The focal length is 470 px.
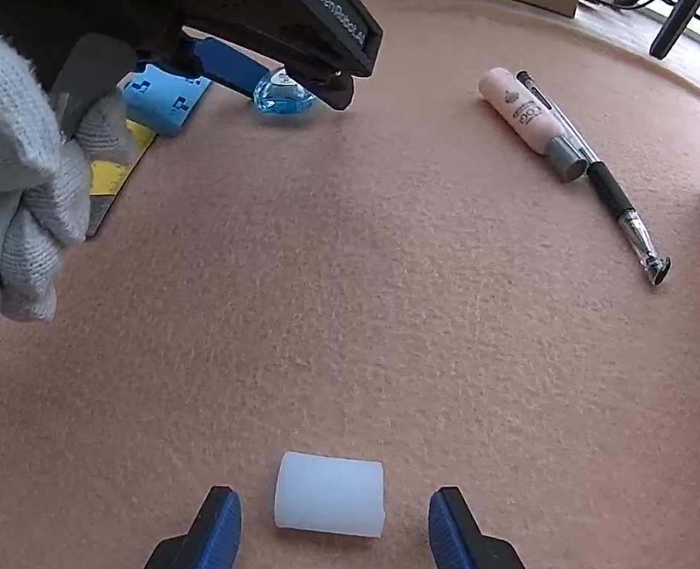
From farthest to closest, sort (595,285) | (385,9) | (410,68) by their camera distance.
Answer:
(385,9) → (410,68) → (595,285)

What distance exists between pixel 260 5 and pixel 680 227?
208mm

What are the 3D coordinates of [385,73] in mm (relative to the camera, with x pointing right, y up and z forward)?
(20, 120, 246)

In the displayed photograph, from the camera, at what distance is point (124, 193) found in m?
0.195

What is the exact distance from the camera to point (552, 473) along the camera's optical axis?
12.8 centimetres

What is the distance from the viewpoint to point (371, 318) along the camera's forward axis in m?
0.158

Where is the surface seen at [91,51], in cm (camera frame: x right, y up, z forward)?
(-6.2, 6.2, 9.4)

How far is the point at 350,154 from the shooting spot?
204 mm

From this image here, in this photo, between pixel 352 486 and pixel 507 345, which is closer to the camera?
pixel 352 486

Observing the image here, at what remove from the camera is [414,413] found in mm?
139

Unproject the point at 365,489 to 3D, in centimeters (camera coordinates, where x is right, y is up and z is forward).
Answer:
(0.4, -5.4, 11.5)

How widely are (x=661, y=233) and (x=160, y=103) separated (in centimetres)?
25.0

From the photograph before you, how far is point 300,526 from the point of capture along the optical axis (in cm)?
11.3

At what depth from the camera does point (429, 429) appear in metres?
0.136

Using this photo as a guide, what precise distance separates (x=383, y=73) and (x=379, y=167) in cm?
8.4

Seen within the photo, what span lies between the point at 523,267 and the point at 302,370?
92 millimetres

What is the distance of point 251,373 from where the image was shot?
146 millimetres

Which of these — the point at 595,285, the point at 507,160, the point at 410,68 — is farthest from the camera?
the point at 410,68

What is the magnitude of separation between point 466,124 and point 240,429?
177 mm

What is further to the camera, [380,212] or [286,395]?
[380,212]

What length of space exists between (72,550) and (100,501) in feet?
0.066

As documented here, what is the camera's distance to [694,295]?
0.169 meters

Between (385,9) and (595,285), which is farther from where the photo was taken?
(385,9)
